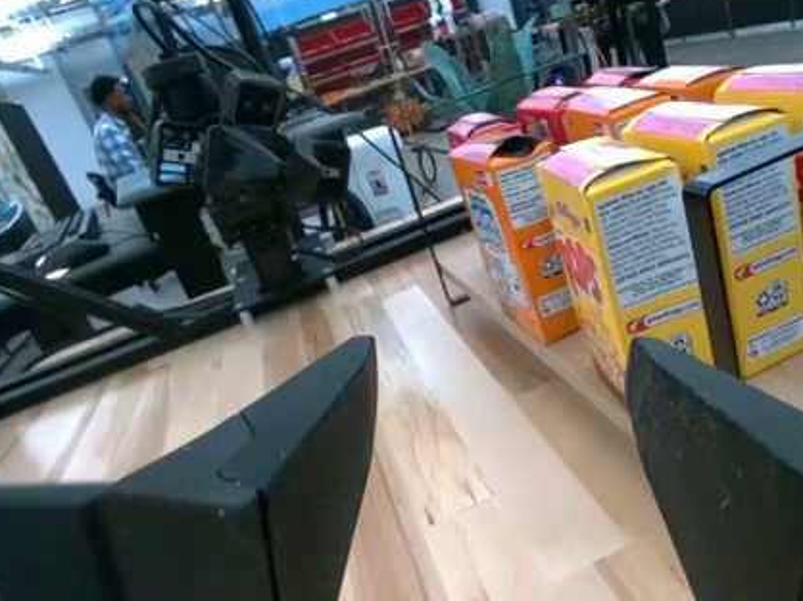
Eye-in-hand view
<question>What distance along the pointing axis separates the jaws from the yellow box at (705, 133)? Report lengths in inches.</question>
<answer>Still 6.7 inches.</answer>
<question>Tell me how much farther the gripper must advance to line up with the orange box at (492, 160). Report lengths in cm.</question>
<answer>Roughly 26.2 centimeters ahead of the tips.</answer>
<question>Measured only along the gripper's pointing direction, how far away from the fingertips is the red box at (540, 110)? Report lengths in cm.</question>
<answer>Estimated 36.8 centimeters.</answer>
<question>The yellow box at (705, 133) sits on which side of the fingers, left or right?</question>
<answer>It's right for the yellow box at (705, 133).</answer>
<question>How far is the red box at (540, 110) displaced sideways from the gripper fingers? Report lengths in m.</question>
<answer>For the red box at (540, 110): 0.060 meters right.</answer>
